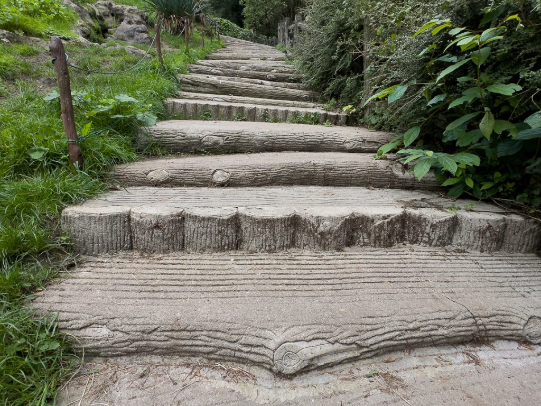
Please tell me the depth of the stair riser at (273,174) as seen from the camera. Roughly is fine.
1.4 m.

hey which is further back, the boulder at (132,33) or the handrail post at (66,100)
The boulder.

